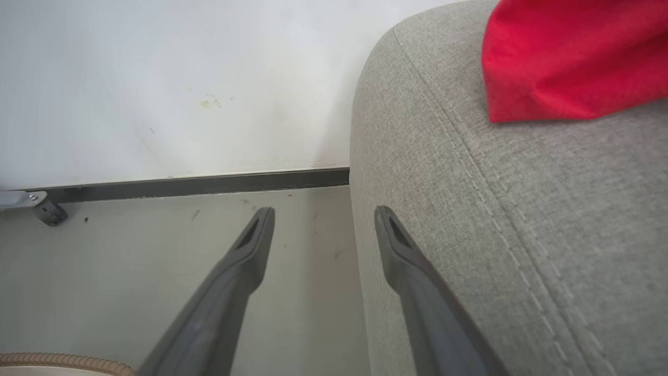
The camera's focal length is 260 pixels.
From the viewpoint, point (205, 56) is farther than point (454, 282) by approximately 10.6 inches.
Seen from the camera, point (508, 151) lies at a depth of 4.0 inches.
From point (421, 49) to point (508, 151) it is 5.0 inches.
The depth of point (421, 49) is 7.4 inches.
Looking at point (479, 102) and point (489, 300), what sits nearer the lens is point (489, 300).
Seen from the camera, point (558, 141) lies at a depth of 3.7 inches.
